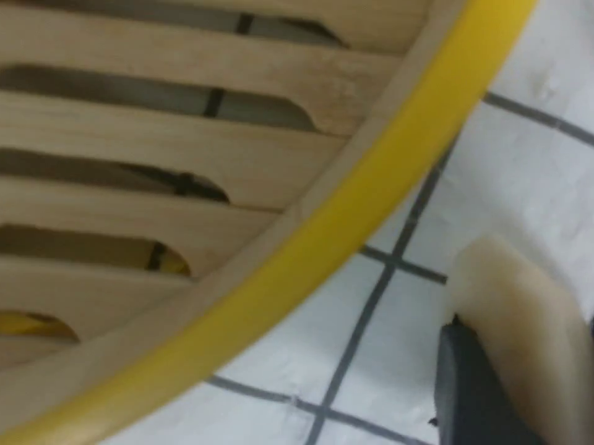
Camera-to-cream dumpling at [500, 278] range in inches? No need to be exact.

5 in

Camera-to-surface at [200, 162] range in inches? No need to be exact.

4 in

Camera-to-surface at [13, 258] range in inches? No need to be exact.

4 in

Camera-to-surface at [153, 296] range in inches? No need to be exact.

4 in

Camera-to-surface at [150, 92] range in inches? No need to be exact.

4 in

Camera-to-surface at [288, 115] range in inches? No need to be exact.

4 in

The surface at [13, 258] is how far from the cream dumpling at [500, 278] in inches? No need to be exact.

4 in

Distance of the surface at [511, 102] from camera < 8 in? True or false?

true

